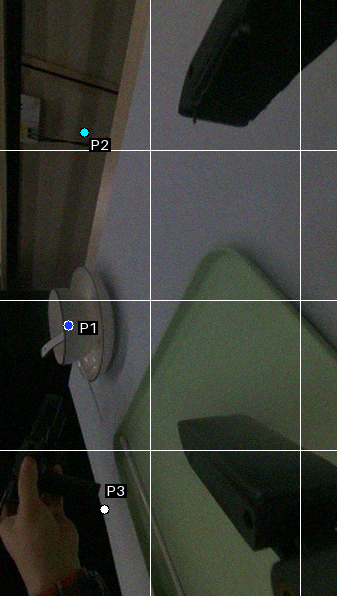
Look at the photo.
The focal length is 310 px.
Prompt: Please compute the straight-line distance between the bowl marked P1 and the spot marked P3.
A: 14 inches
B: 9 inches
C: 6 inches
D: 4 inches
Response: A

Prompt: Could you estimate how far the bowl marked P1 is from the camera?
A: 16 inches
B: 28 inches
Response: A

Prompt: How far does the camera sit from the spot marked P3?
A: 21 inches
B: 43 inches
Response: A

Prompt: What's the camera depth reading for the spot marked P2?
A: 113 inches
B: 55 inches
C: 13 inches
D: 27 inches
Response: B

